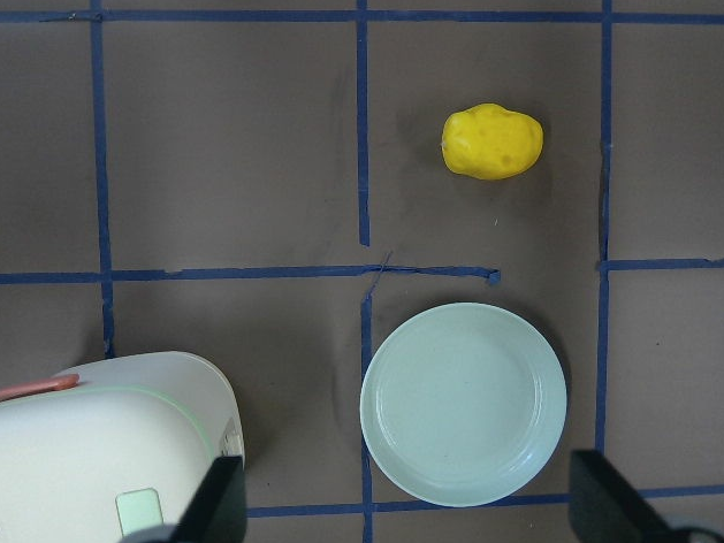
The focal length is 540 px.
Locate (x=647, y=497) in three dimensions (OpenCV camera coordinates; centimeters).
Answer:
(28.0, 22.2, 52.1)

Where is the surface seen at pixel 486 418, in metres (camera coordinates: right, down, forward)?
(0.116, 0.137, 0.499)

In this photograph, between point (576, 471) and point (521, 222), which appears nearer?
point (576, 471)

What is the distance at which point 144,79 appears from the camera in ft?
1.53

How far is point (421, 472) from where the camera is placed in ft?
1.62

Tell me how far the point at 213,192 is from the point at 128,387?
19.9cm

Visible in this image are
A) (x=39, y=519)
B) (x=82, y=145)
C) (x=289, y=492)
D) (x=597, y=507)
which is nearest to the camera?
(x=597, y=507)

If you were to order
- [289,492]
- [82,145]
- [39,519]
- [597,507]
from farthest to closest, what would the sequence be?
[289,492]
[82,145]
[39,519]
[597,507]

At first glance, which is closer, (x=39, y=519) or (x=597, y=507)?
(x=597, y=507)

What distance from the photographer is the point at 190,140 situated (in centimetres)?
47.1

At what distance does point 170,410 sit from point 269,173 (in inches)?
8.98

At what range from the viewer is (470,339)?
0.49 metres

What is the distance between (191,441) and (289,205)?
0.738 feet

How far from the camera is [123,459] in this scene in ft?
1.03

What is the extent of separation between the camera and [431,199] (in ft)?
1.59

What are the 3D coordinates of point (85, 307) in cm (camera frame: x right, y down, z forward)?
(-24.6, 3.2, 47.8)

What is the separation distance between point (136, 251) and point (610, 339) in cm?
44.4

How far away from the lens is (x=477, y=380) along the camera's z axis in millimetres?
495

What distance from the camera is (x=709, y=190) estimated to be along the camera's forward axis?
1.638ft

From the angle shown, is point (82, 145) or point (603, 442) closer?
point (82, 145)

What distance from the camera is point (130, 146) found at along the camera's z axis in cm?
46.9

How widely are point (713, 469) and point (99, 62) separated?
68.8 cm

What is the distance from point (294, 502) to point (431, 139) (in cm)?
35.9
